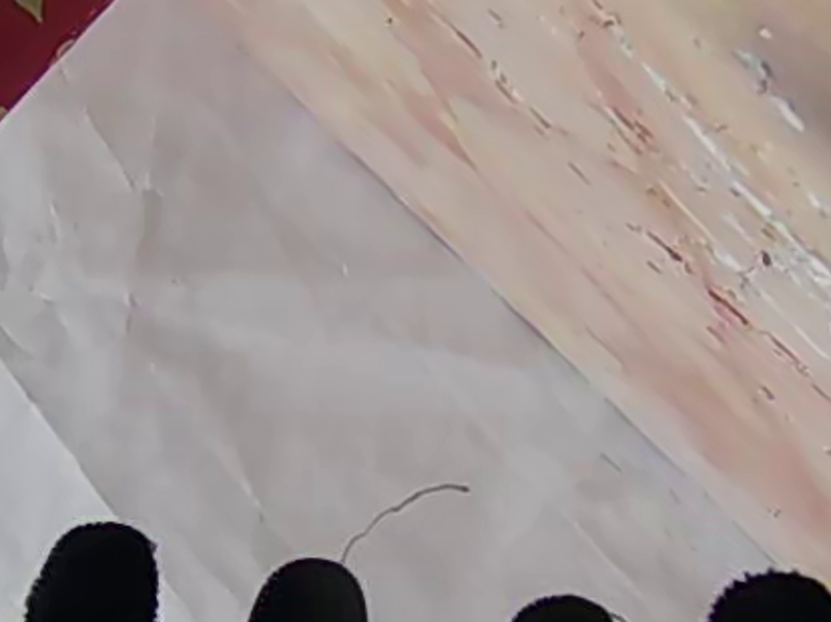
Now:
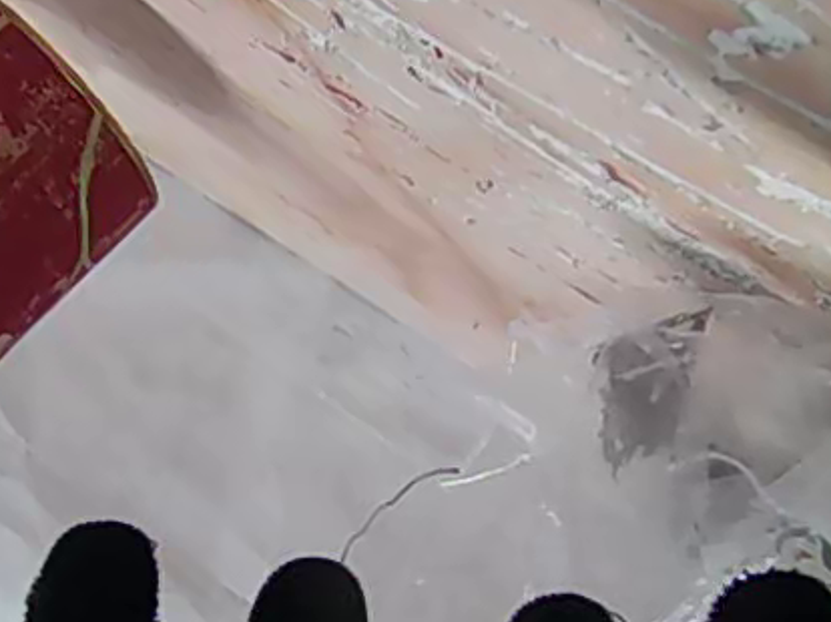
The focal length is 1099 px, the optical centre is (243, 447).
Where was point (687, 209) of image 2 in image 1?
out of view
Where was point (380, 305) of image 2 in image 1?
[663, 448]
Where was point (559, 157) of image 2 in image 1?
out of view
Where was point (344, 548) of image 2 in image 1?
out of view
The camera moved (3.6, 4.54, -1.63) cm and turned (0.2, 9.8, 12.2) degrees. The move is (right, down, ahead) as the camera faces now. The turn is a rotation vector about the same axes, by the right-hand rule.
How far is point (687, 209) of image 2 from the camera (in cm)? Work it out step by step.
Match in image 1: out of view, so can't triangulate
Depth by eye ≈ 23.4 cm
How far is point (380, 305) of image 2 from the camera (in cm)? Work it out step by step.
Match in image 1: (663, 448)
Lens distortion: small
With the camera's turn undone = (663, 448) rotated by (-0.2, -9.8, -12.2) degrees = (452, 386)
Parallax in y = 386 − 305 = 81 px
Pixels from centre = 386 − 447 = -61 px
Depth = (focal length × move down − pixels from centre × move ahead) / parallax = (1099 × 4.54 − (-61) × (-1.63)) / 81 = (4989.46 − 99.43) / 81 = 4890.03 / 81 = 60.4 cm
